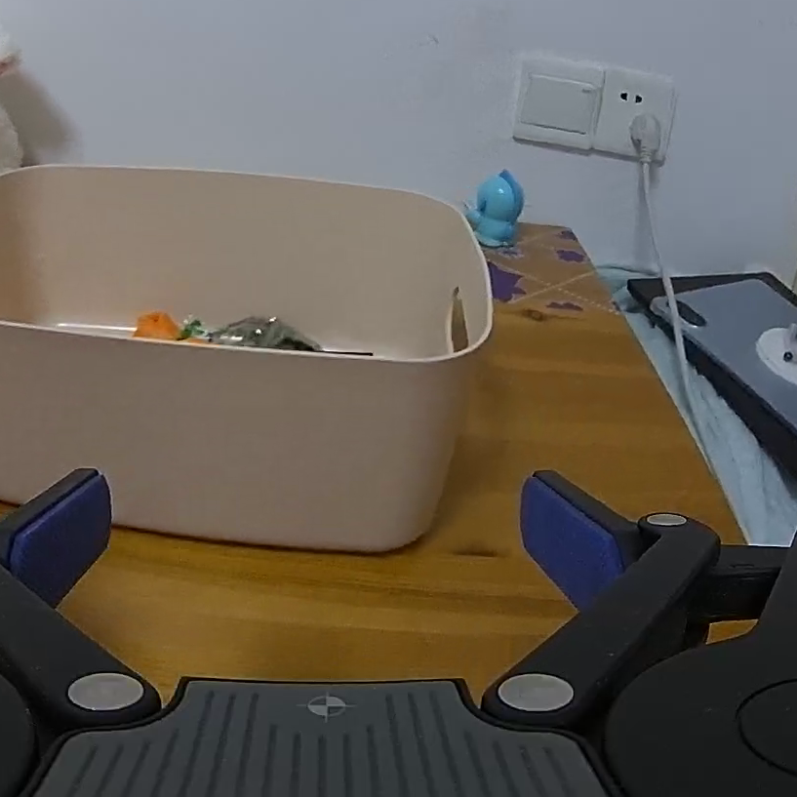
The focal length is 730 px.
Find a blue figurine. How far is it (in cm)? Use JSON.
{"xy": [500, 196], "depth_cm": 65.7}
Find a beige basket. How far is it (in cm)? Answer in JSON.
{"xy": [23, 385], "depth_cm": 28.1}
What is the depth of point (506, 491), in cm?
38.2
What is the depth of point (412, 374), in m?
0.263
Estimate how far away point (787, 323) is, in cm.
64.7
